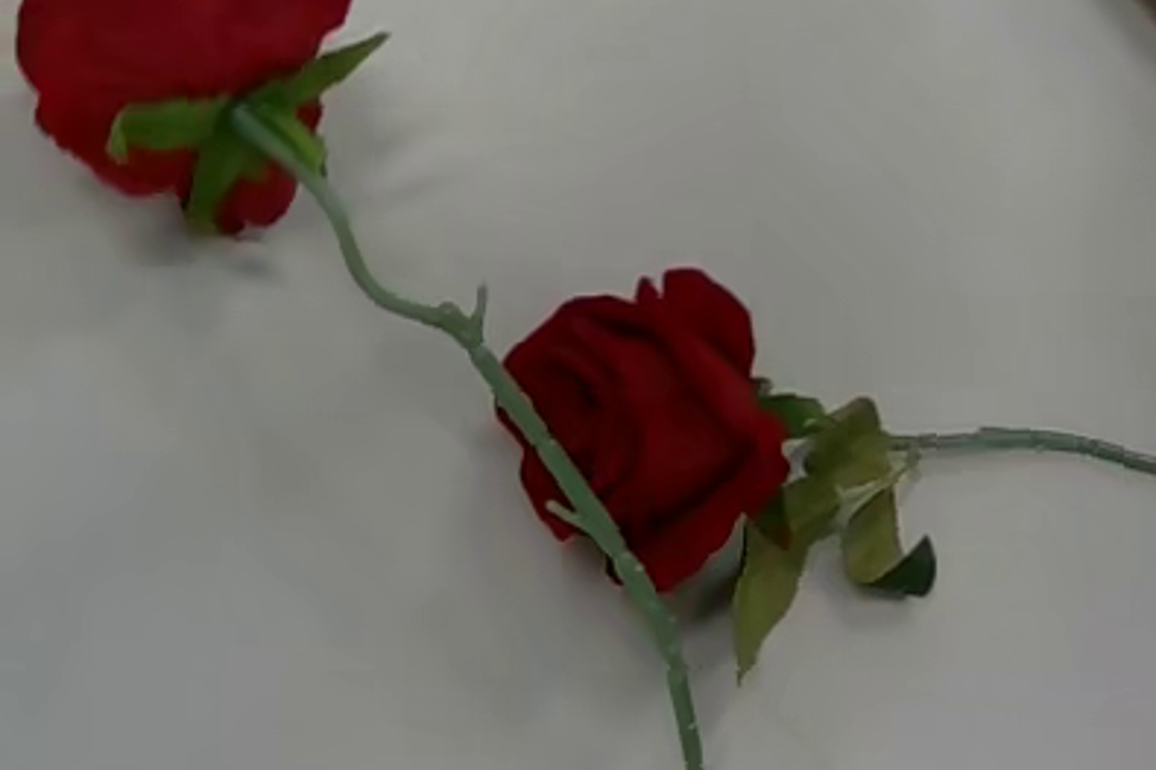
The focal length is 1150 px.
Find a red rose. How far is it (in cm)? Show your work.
Pixel: (671, 423)
Edge pixels: (598, 296), (746, 514)
Apparent span = √((746 − 598)² + (514 − 296)²) = 263 px
Actual span ≈ 7.3 cm
Distance = focal length × actual span / apparent span = 1150 × 7.3 / 263 = 31.9 cm
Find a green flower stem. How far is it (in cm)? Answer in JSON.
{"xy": [583, 507], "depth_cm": 29.4}
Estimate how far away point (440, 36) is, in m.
0.406
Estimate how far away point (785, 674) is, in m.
0.353
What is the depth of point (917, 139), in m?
0.498
